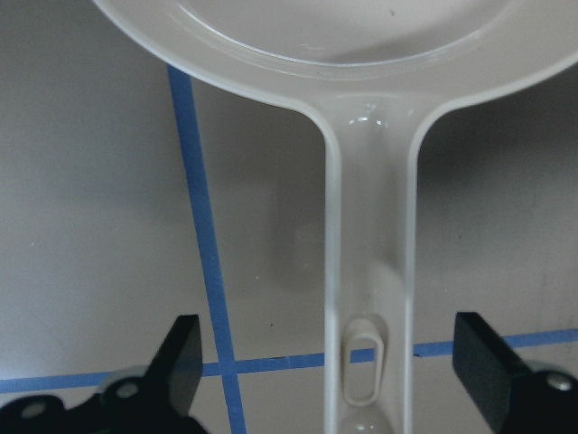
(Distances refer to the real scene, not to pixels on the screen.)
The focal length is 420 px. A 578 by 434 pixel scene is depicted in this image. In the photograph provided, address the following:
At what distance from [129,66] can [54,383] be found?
19.3 centimetres

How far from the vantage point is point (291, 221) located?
8.78 inches

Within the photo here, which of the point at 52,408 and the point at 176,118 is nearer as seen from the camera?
the point at 52,408

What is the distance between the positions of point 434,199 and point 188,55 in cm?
14.0

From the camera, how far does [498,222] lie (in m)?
0.229

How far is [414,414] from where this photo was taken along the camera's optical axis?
275 millimetres

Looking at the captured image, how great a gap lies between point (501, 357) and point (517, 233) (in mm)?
141

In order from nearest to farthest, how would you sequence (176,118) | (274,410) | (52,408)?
(52,408), (176,118), (274,410)

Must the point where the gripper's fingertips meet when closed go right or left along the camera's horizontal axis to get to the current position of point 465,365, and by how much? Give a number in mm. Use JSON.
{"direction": "right", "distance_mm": 42}

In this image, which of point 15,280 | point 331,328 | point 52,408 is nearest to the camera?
point 52,408

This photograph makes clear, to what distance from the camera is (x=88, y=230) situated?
22.0 centimetres

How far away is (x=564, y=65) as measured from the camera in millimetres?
157

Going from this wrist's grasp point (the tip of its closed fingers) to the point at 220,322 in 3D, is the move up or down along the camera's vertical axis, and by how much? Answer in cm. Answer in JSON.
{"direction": "down", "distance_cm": 2.2}

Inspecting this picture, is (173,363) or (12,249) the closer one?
(173,363)

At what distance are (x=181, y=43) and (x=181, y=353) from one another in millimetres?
114

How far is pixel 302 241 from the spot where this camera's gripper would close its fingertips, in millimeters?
73

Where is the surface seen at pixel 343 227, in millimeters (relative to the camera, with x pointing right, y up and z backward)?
(18, -4, -158)

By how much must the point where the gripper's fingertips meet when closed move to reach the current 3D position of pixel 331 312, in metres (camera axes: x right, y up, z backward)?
(0.001, 0.004, 0.008)

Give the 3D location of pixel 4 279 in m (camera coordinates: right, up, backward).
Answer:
(-0.158, -0.034, -0.227)

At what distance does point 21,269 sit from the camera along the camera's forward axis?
0.226m

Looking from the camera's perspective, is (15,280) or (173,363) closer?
(173,363)

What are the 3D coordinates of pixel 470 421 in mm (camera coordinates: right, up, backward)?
(116, -137, -280)

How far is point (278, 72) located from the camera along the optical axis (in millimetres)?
181

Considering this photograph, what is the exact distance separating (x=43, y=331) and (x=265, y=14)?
0.209 m

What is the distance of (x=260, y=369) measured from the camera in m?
0.256

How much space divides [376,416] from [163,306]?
133mm

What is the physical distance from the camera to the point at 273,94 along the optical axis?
14.9cm
